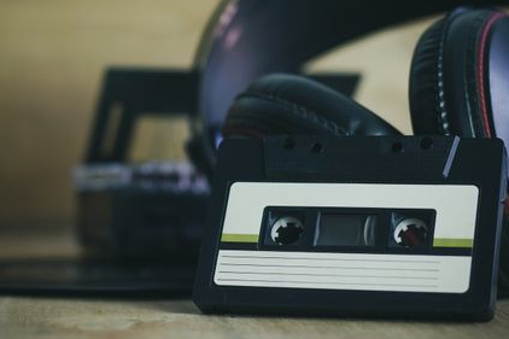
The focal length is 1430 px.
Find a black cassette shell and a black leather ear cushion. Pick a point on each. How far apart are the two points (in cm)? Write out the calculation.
Black cassette shell: pixel (360, 170), depth ~ 50.3 cm
Black leather ear cushion: pixel (299, 110), depth ~ 52.1 cm
Offset across the image ~ 3.0 cm
Depth offset = 52.1 - 50.3 = 1.8 cm
Total distance = sqrt(offset across the image**2 + depth offset**2) = sqrt(3.0**2 + 1.8**2) = 3.5 cm
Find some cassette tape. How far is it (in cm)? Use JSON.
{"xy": [355, 228], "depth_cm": 49.6}
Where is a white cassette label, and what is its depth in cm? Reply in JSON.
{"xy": [349, 262], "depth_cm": 48.9}
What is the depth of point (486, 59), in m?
0.512
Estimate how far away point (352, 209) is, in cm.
49.9
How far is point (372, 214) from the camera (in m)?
0.497
